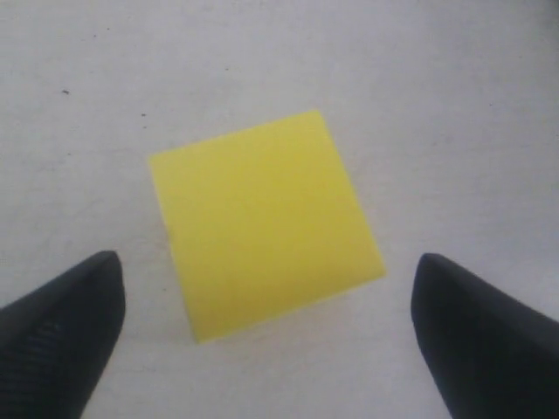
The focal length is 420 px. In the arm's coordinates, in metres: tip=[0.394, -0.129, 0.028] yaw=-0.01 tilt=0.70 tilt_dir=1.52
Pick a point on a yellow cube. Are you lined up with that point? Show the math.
Yellow cube: at (271, 237)
Going straight down, the gripper lands at: (272, 289)
Offset right in the image ~ -0.001 m
Offset up in the image ~ 0.015 m
Image right, in the arm's axes = (cos(yaw), sin(yaw)) = (cos(-0.01), sin(-0.01)) = (1.000, -0.010)
Image up, in the arm's axes = (-sin(yaw), cos(yaw)) = (0.010, 1.000)
Move = offset right * image right + offset up * image up = -0.001 * (1.000, -0.010) + 0.015 * (0.010, 1.000) = (-0.001, 0.015) m
Target = tip + move = (0.394, -0.129) + (-0.001, 0.015) = (0.393, -0.114) m
Length of the move = sqrt((-0.001)**2 + 0.015**2) = 0.015 m
Lined up (within 0.02 m)? 0.015 < 0.02, so yes
